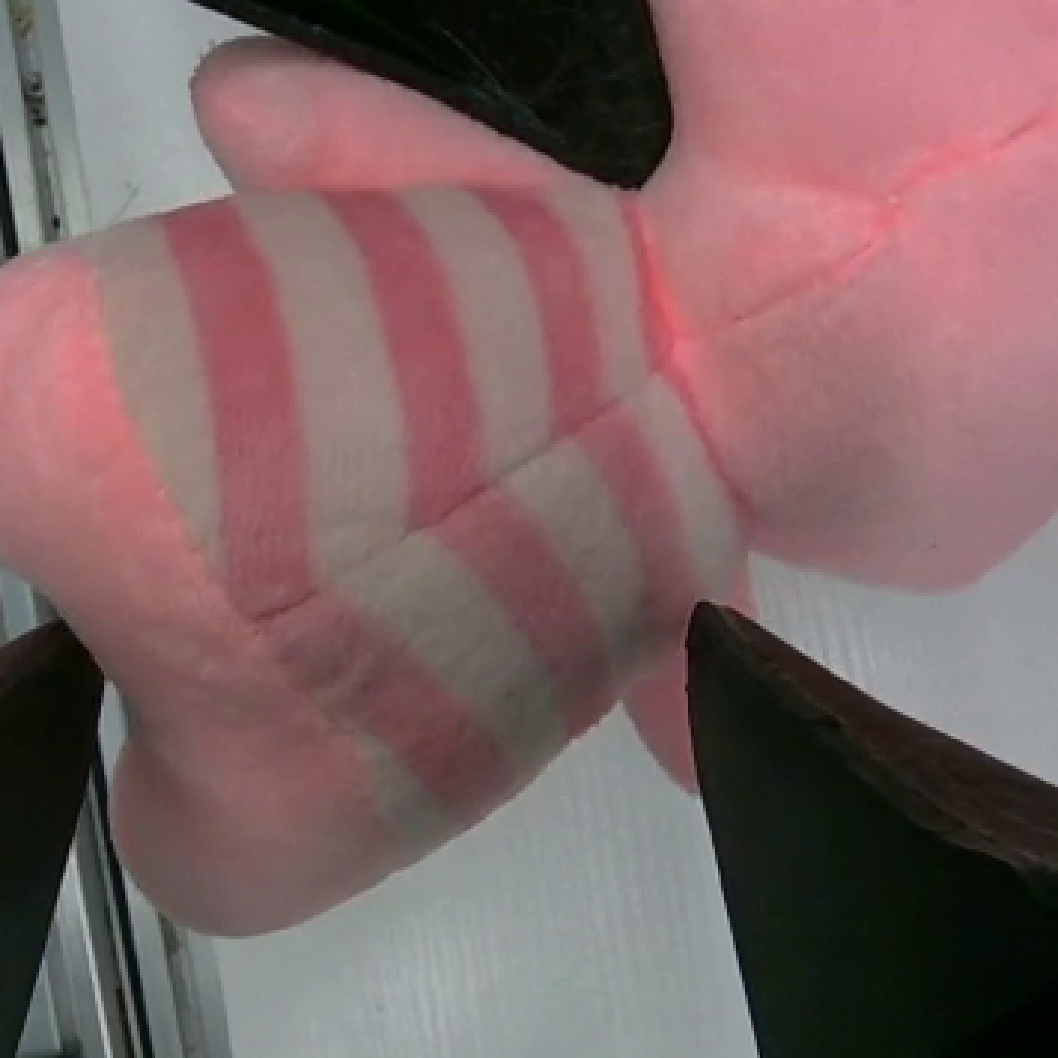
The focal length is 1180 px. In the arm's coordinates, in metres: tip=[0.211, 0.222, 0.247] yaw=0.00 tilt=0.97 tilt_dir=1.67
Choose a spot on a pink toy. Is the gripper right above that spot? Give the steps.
Pink toy: pixel (382, 460)
Spot straight below the gripper: (391, 637)
Gap right in the image ≈ 0.006 m
Gap up in the image ≈ 0.019 m
Image right, in the arm's axes = (cos(yaw), sin(yaw)) = (cos(0.00), sin(0.00)) = (1.000, 0.000)
Image up, in the arm's axes = (-sin(yaw), cos(yaw)) = (0.000, 1.000)
Move = gap right × image right + gap up × image up = 0.006 × (1.000, 0.000) + 0.019 × (0.000, 1.000) = (0.006, 0.019) m
New position = tip + move = (0.211, 0.222) + (0.006, 0.019) = (0.217, 0.241) m
Distance to move = √(0.006² + 0.019²) = 0.01992 m
Lined up (within 0.02 m)? 0.01992 < 0.02, so yes
